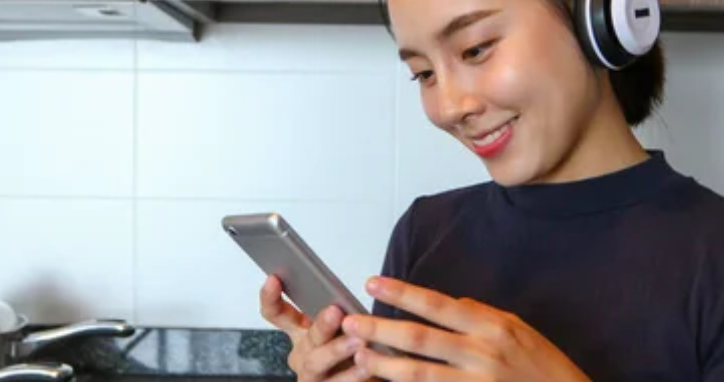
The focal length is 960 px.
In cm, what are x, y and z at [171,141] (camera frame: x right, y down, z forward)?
(-29, -8, 150)

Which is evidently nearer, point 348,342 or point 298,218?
point 348,342

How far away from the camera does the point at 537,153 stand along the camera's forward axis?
2.48 feet

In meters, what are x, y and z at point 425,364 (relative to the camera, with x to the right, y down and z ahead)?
(0.04, 0.11, 0.60)

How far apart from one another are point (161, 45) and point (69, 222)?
313 millimetres

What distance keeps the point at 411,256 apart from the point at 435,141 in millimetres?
549

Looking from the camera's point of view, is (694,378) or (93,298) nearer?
(694,378)

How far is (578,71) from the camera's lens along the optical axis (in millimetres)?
753

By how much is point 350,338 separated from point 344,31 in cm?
87

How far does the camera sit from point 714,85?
146 centimetres

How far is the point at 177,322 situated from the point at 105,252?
158mm

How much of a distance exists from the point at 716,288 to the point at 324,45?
2.85 feet

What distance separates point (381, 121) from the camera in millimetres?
1482

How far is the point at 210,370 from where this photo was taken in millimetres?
1526

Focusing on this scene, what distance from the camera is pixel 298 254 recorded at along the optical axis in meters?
0.68

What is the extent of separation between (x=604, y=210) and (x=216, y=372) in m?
0.88

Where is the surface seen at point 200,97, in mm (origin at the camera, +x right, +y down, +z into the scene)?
(-250, -145, 1494)

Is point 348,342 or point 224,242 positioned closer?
point 348,342

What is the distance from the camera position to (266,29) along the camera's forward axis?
1.48 metres

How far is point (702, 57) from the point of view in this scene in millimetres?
1455

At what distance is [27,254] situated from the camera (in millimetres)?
1524
